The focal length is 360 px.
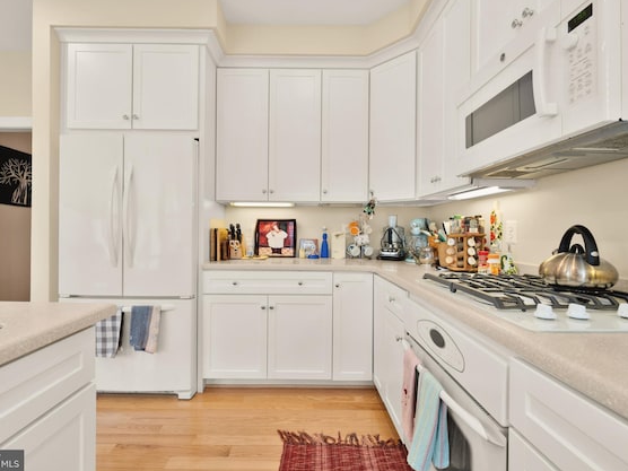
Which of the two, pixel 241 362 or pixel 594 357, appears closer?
pixel 594 357

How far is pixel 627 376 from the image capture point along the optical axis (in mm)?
578

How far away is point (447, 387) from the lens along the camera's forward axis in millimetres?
1187

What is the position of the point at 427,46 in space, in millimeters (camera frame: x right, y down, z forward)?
(751, -1250, 2404)

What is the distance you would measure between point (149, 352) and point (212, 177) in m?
1.32

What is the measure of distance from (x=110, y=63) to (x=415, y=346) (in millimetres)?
2642

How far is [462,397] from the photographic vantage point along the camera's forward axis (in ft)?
3.55

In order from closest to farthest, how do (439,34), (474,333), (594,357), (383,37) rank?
(594,357), (474,333), (439,34), (383,37)

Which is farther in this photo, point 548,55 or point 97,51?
point 97,51

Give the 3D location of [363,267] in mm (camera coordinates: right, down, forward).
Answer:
(339, 220, 2516)

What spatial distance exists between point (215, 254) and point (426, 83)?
1.91 m

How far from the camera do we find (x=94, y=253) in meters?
2.39

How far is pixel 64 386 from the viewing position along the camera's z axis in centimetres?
90

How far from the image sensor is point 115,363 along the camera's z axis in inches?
95.0

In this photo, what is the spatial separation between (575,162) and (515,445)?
1069 mm

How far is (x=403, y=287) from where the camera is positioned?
176 cm

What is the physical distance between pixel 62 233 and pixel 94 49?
4.23 ft

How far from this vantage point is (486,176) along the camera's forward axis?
176 cm

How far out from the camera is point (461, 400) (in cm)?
109

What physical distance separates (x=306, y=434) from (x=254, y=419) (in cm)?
35

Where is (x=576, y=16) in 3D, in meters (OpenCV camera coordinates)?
(0.70, -0.59, 0.98)

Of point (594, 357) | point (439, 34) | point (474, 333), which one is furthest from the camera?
point (439, 34)
